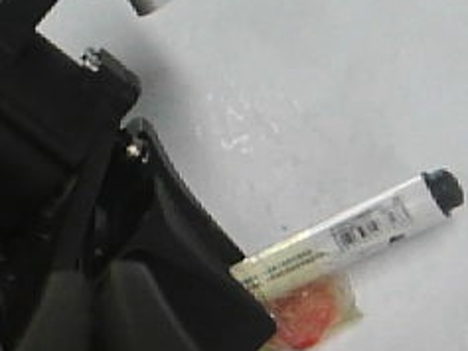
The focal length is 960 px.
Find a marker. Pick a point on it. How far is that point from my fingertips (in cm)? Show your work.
Where the fingertips would meet: at (108, 341), depth ≈ 11.7 cm
Marker: at (421, 204), depth ≈ 31.2 cm
Ahead = object depth − fingertip depth = 31.2 − 11.7 = 19.5 cm
Right of the fingertips ≈ 10.2 cm
Down from the fingertips ≈ 0.8 cm
Total distance = √(ahead² + right² + down²) = √(19.5² + 10.2² + 0.8²) = 22.0 cm
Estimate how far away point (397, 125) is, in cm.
33.8
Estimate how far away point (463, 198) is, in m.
0.314
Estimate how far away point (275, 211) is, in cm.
35.2
